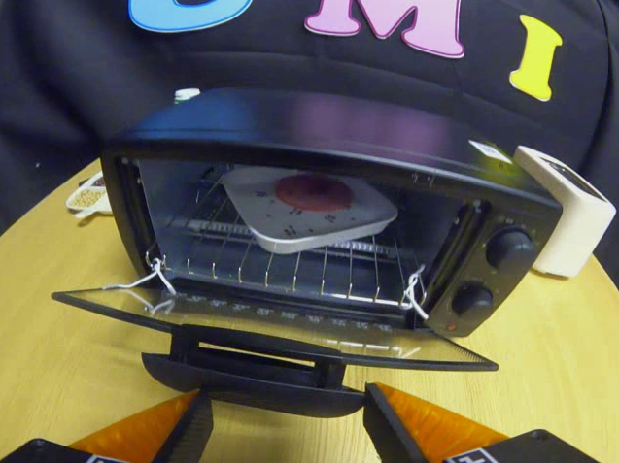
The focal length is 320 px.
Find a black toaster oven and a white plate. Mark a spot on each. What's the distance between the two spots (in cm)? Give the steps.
Black toaster oven: pixel (340, 135), depth ≈ 19.5 cm
White plate: pixel (311, 220), depth ≈ 32.0 cm
Offset across the image ≈ 5.0 cm
Depth offset = 32.0 - 19.5 = 12.5 cm
Distance = √(offset across the image² + depth offset²) = √(5.0² + 12.5²) = 13.5 cm
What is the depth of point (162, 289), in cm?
27.7
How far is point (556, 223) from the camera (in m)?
0.171
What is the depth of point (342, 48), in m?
0.510
